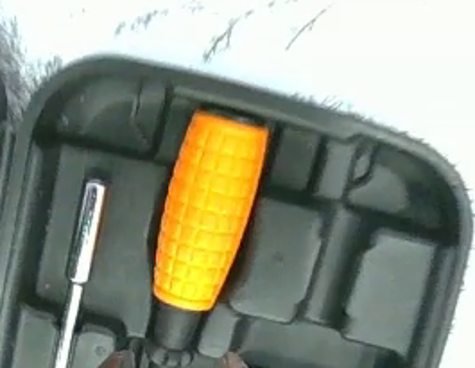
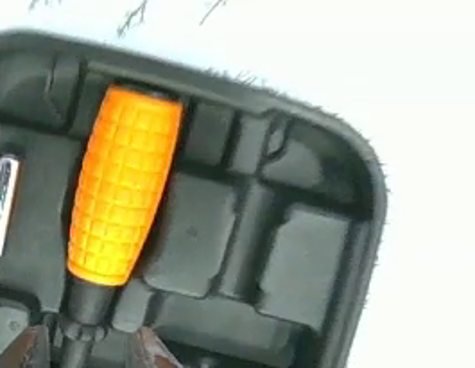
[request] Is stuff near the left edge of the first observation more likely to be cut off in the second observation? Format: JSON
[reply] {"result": "yes"}
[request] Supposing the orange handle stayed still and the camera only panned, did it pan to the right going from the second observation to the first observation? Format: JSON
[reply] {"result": "no"}
